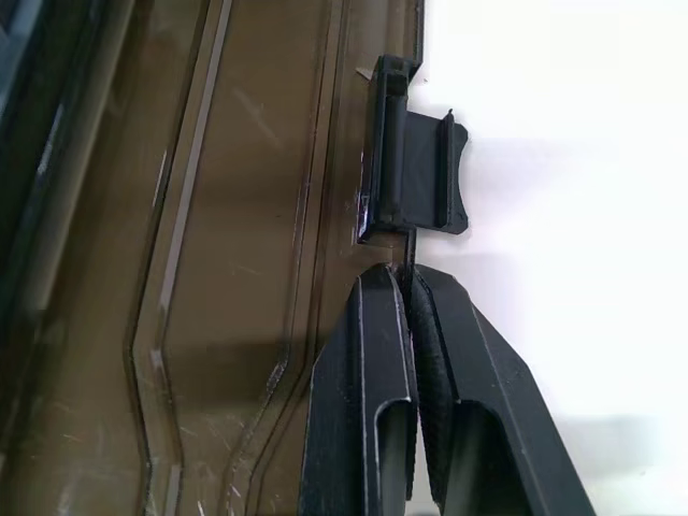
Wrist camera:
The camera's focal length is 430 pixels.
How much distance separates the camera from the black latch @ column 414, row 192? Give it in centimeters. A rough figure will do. 10 centimeters.
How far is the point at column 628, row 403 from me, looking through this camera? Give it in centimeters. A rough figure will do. 11 centimeters.
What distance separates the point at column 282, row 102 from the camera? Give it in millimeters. 112 millimeters.
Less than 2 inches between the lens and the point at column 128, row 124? Nope.
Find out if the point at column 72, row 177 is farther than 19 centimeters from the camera Nope.
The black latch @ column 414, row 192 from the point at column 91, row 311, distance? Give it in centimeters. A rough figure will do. 8 centimeters.
